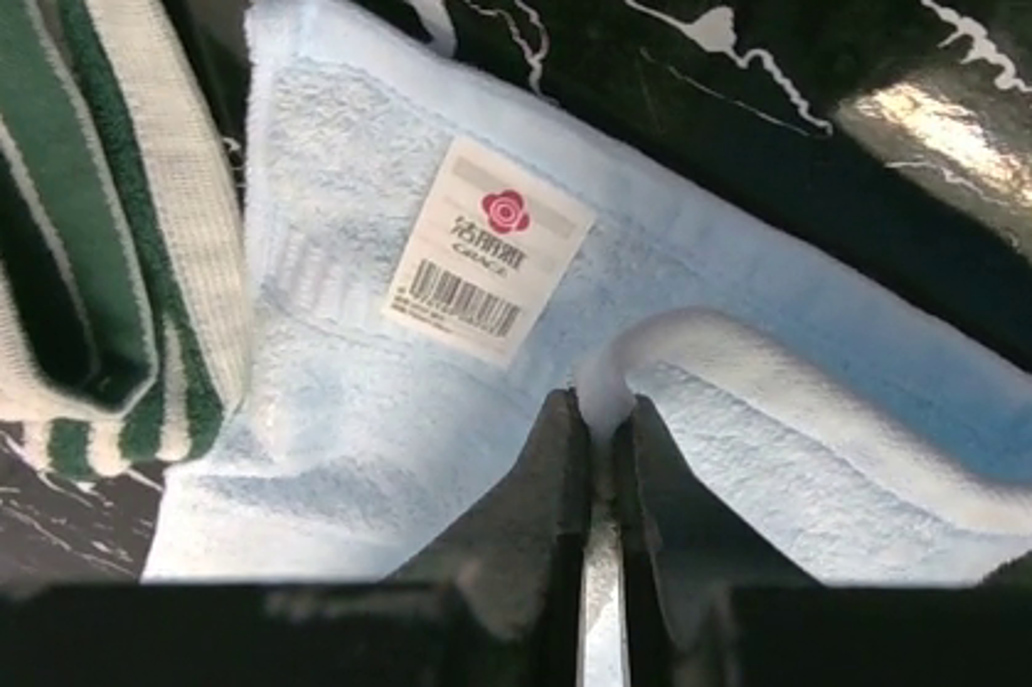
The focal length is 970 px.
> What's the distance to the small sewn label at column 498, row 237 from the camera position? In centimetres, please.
19.0
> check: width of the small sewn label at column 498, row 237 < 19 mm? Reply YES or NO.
NO
